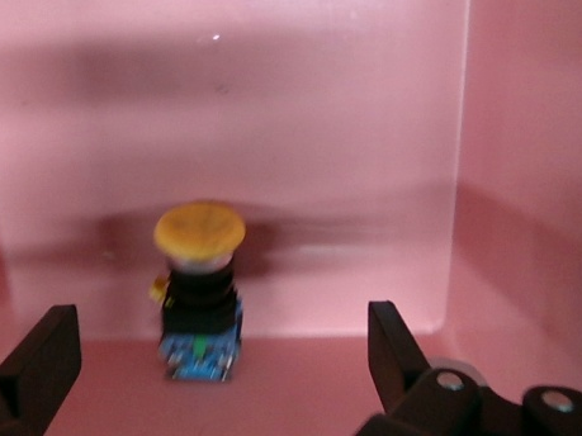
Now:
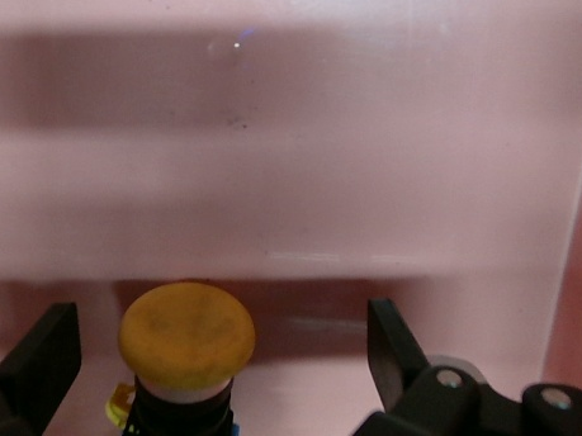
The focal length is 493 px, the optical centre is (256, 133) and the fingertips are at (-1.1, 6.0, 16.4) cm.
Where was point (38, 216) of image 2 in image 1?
[93, 168]
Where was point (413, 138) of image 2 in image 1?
[342, 92]
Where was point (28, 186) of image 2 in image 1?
[85, 148]
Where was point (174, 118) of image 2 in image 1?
[180, 90]
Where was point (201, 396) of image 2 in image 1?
[211, 269]
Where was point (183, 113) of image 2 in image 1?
[185, 86]
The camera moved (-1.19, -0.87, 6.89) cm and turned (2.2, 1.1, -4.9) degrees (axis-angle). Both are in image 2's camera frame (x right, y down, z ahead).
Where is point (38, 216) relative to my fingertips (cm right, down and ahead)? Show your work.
Match in image 1: (93, 168)
Lens distortion: small
Corrected for the turn = (93, 168) rotated by (-2.2, -1.1, 4.9) degrees = (79, 173)
Parallax in y = 173 − 216 = -43 px
Pixels from centre = 173 − 133 = 40 px
Depth = (focal length × move down − pixels from centre × move ahead) / parallax = (493 × (-0.87) − 40 × 6.89) / (-43) = (-428.91 − 275.6) / (-43) = -704.51 / (-43) = 16.4 cm
Right of the camera = (x − centre x) × depth / focal length = (38 − 256) × 16.4 / 493 = -7.3 cm
Down from the camera = (y − centre y) × depth / focal length = (216 − 133) × 16.4 / 493 = 2.8 cm
Offset = (right, down, depth) − fingertips = (-7.3, 2.8, 16.4) − (-1.1, 6.0, 16.4) = (-6.2, -3.2, 0.0) cm
Would closing now pinch that exact spot? no
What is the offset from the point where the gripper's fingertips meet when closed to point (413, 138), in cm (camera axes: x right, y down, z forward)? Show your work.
Match in image 1: (342, 92)
Lens distortion: small
Corrected for the turn = (342, 92) rotated by (-2.2, -1.1, 4.9) degrees = (334, 118)
Parallax in x = 334 − 413 = -79 px
Pixels from centre = 334 − 256 = 78 px
Depth = (focal length × move right − pixels from centre × move ahead) / parallax = (493 × (-1.19) − 78 × 6.89) / (-79) = (-586.67 − 537.42) / (-79) = -1124.09 / (-79) = 14.2 cm
Right of the camera = (x − centre x) × depth / focal length = (413 − 256) × 14.2 / 493 = 4.5 cm
Down from the camera = (y − centre y) × depth / focal length = (138 − 133) × 14.2 / 493 = 0.1 cm
Offset = (right, down, depth) − fingertips = (4.5, 0.1, 14.2) − (-1.1, 6.0, 16.4) = (5.6, -5.9, -2.2) cm
Would closing now pinch that exact spot? no
